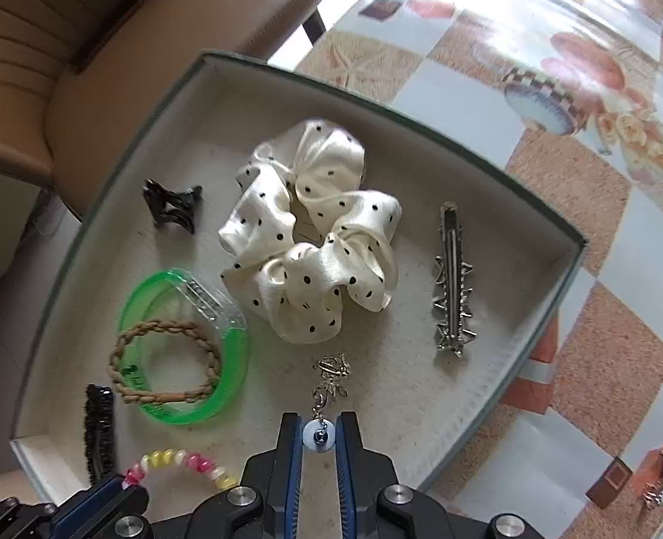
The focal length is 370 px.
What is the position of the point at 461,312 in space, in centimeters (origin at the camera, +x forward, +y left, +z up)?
(14.2, -5.3, -1.6)

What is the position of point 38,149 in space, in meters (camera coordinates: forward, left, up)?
(0.423, 0.454, 0.218)

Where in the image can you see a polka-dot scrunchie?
(314, 242)

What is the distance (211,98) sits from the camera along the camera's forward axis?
191mm

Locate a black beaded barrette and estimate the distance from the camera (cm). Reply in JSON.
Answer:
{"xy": [99, 433], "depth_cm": 16.9}

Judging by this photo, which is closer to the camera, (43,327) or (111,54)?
(43,327)

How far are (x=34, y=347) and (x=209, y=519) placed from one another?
19.1 centimetres

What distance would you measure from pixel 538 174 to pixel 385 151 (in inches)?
2.99

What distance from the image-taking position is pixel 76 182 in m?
0.390

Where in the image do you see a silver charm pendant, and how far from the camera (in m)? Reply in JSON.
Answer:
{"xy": [329, 380], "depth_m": 0.152}

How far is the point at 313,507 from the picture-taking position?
14.3 centimetres

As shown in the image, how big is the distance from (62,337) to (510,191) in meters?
0.252

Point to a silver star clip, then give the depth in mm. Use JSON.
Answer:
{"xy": [451, 284], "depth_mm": 144}

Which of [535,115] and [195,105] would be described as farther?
[195,105]

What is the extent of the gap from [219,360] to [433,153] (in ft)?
0.429

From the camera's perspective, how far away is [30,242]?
1.016 metres

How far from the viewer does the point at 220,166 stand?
0.186 metres

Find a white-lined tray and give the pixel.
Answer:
[535,308]

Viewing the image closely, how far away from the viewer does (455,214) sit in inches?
5.84

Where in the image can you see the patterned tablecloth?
(624, 225)

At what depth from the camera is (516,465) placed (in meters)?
0.133

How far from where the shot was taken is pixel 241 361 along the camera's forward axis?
0.506 feet
